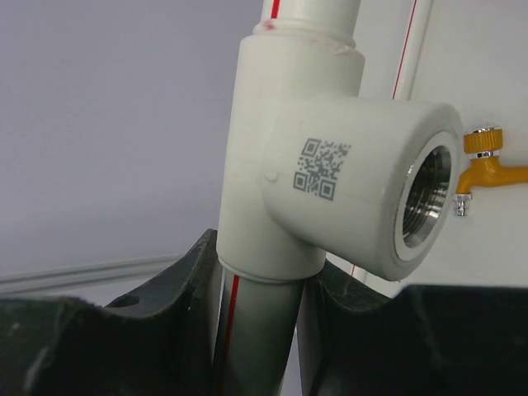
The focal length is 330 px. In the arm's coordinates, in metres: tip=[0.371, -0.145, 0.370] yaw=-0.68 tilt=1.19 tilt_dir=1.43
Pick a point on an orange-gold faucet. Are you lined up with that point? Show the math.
Orange-gold faucet: pixel (483, 144)
Spot straight below the gripper: (500, 222)
Error right in the image ≈ -0.005 m
Error up in the image ≈ 0.085 m
Image right, in the arm's axes = (cos(yaw), sin(yaw)) = (cos(-0.68), sin(-0.68)) = (0.778, -0.629)
Image up, in the arm's axes = (-sin(yaw), cos(yaw)) = (0.629, 0.778)
Move = error right * image right + error up * image up = -0.005 * (0.778, -0.629) + 0.085 * (0.629, 0.778) = (0.050, 0.069) m
Goal = tip + move = (0.371, -0.145) + (0.050, 0.069) = (0.421, -0.076) m
Length of the move = sqrt(0.050^2 + 0.069^2) = 0.085 m
Lined up (within 0.02 m)? 0.085 >= 0.02, so no
